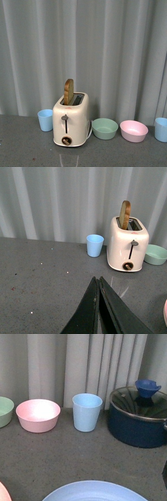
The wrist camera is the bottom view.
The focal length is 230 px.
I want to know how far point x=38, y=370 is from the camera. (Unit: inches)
25.0 in
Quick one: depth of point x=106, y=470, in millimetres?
496 mm
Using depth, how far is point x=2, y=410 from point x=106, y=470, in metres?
0.353 m
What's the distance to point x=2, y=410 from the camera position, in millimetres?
649 mm
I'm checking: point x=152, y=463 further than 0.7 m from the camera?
no
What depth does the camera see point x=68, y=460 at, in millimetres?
510 mm
